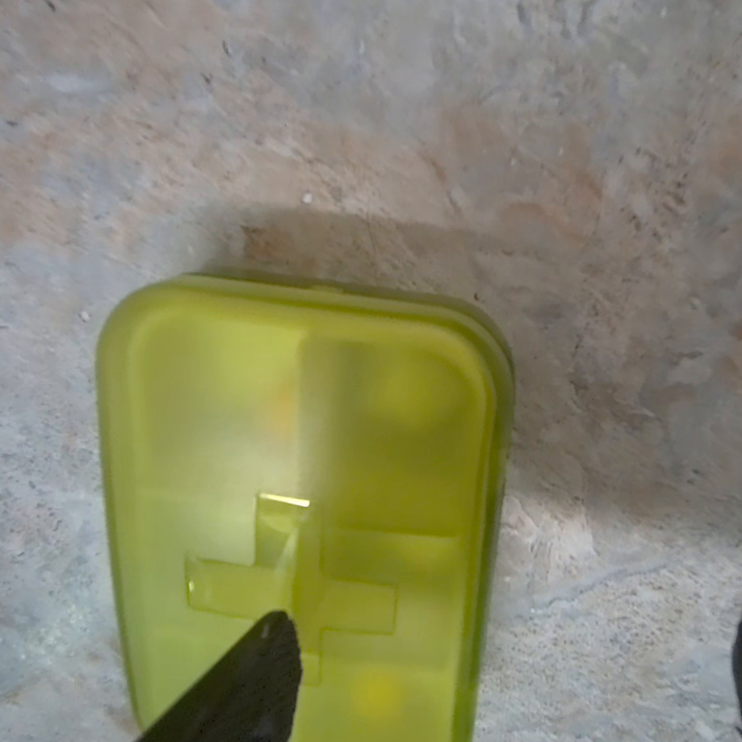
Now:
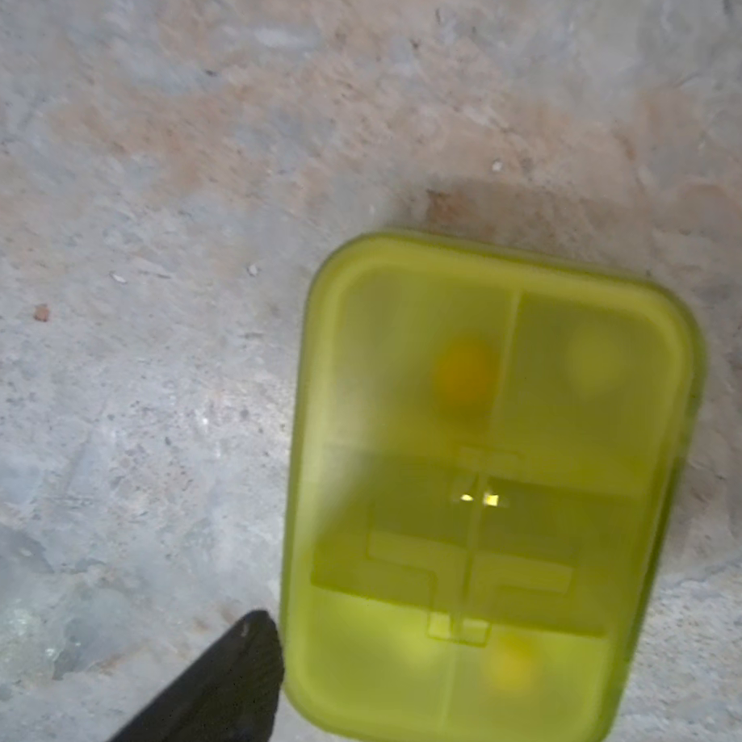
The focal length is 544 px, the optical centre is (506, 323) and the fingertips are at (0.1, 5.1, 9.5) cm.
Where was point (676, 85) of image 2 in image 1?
[479, 100]
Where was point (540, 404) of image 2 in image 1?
[351, 442]
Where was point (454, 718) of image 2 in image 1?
out of view
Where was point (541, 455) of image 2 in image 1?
[359, 493]
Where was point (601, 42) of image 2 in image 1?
[395, 61]
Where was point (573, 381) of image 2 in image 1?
[380, 419]
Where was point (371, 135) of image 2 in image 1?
[177, 174]
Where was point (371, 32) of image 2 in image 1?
[161, 70]
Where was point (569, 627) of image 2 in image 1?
[413, 658]
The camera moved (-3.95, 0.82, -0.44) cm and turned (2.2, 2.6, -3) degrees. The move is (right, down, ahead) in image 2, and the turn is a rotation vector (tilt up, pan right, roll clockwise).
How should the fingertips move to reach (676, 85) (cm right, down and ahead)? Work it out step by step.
Same point in image 1: (479, 100)
Lens distortion: small
Corrected for the turn = (479, 100) rotated by (-2.2, -2.6, 3) degrees = (466, 122)
Disparity in x = 466 - 676 = -210 px
Pixels from centre = 466 - 506 = -40 px
Depth = (focal length * move right - pixels from centre * move ahead) / disparity = (544 * (-3.95) - (-40) * (-0.44)) / (-210) = (-2148.8 - 17.6) / (-210) = -2166.4 / (-210) = 10.3 cm
Right of the camera: about 3.2 cm
Down from the camera: about -4.2 cm
Offset = (right, down, depth) - fingertips = (3.2, -4.2, 10.3) - (0.1, 5.1, 9.5) = (3.1, -9.3, 0.8) cm
Would the fingertips close on that exact spot? no
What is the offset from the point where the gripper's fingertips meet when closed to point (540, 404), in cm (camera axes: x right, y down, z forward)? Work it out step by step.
Same point in image 1: (351, 442)
Lens distortion: small
Corrected for the turn = (351, 442) rotated by (-2.2, -2.6, 3) degrees = (316, 457)
Disparity in x = 316 - 540 = -224 px
Pixels from centre = 316 - 506 = -190 px
Depth = (focal length * move right - pixels from centre * move ahead) / disparity = (544 * (-3.95) - (-190) * (-0.44)) / (-224) = (-2148.8 - 83.6) / (-224) = -2232.4 / (-224) = 10.0 cm
Right of the camera = (x - centre x) * depth / focal length = (540 - 506) * 10.0 / 544 = 0.6 cm
Down from the camera = (y - centre y) * depth / focal length = (404 - 323) * 10.0 / 544 = 1.5 cm
Offset = (right, down, depth) - fingertips = (0.6, 1.5, 10.0) - (0.1, 5.1, 9.5) = (0.5, -3.6, 0.5) cm
Would the fingertips close on that exact spot? no
